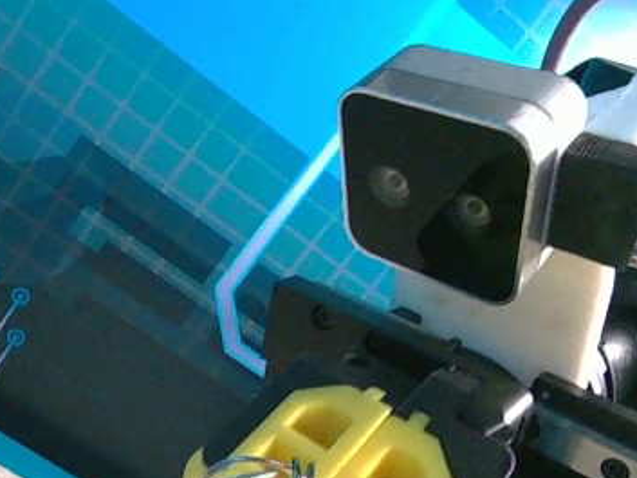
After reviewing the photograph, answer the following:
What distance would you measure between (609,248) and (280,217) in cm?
55.6

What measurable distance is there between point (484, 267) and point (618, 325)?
0.110 m

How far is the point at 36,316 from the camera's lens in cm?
67.8

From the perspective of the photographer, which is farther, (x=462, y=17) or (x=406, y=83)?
(x=462, y=17)

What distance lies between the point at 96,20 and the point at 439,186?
0.572 meters

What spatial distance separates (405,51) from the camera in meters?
0.146

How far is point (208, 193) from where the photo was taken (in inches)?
26.46

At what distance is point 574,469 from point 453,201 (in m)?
0.068

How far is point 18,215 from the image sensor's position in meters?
0.659

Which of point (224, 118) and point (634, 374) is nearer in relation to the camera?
point (634, 374)

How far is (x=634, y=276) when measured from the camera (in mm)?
205

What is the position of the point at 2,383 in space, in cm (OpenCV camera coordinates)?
(-31.9, 14.6, 68.7)

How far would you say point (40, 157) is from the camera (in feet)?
2.136

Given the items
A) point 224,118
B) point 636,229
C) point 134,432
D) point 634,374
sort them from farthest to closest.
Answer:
point 134,432
point 224,118
point 634,374
point 636,229

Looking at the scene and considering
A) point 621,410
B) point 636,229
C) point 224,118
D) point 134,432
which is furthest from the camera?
point 134,432

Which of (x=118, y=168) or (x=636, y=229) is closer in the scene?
(x=636, y=229)

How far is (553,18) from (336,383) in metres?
0.607

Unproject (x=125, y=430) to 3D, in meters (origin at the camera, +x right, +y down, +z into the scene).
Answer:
(-0.201, 0.198, 0.708)

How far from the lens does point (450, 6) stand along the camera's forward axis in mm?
657

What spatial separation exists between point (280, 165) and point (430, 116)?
0.548 meters

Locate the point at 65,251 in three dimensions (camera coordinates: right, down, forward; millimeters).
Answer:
(-244, 12, 669)

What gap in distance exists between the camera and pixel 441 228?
0.144m

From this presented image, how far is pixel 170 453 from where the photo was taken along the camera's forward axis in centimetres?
71.8
